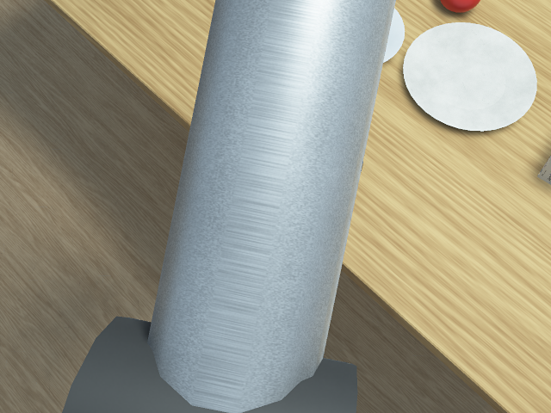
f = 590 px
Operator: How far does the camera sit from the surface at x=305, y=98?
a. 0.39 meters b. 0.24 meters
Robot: b.
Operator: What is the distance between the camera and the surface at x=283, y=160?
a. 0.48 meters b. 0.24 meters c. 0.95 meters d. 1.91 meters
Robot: b.
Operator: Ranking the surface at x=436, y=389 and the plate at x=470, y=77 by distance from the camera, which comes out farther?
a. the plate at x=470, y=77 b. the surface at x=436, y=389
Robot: b.
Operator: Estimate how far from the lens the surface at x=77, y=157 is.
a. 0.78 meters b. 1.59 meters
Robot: b.
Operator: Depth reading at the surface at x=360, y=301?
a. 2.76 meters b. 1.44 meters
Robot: b.
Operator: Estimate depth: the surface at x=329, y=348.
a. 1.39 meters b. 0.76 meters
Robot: a.
